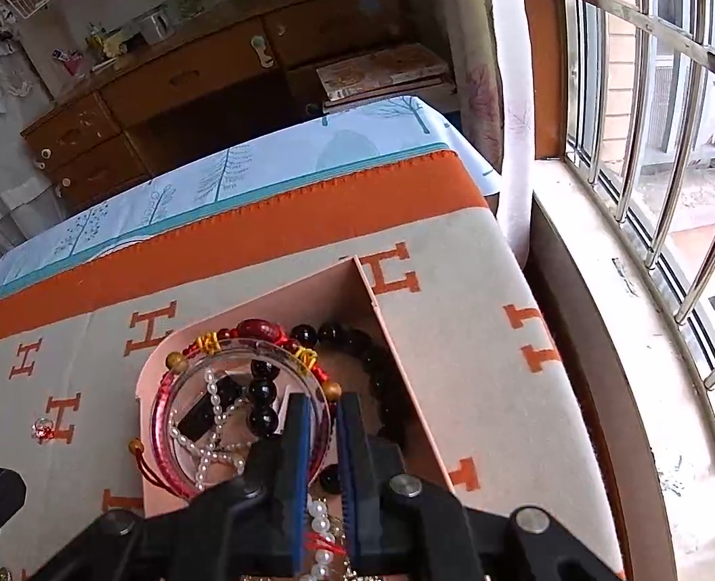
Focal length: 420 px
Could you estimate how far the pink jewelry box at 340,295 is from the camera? ~0.223 metres
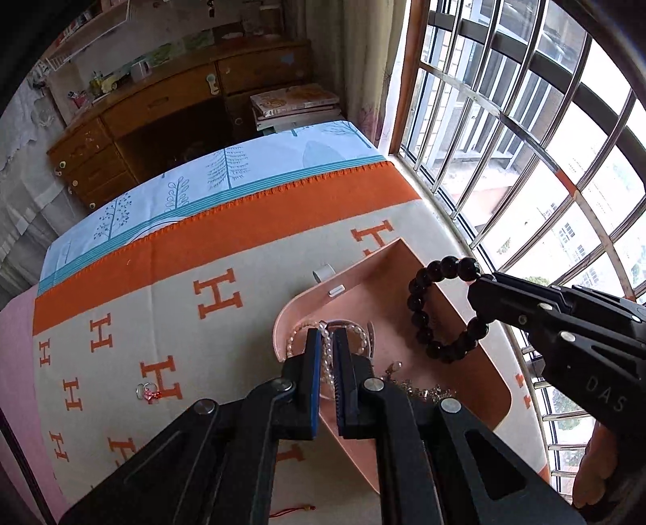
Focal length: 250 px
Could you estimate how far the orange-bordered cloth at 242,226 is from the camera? ~0.267 metres
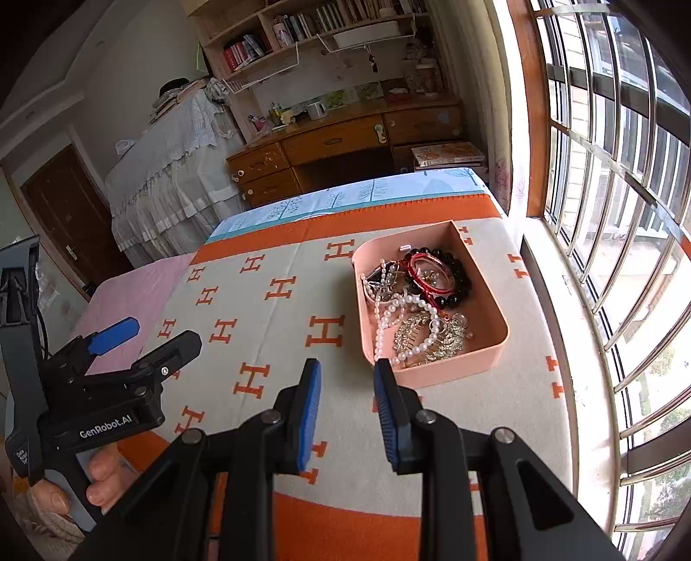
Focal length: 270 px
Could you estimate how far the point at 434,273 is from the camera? ~0.299 metres
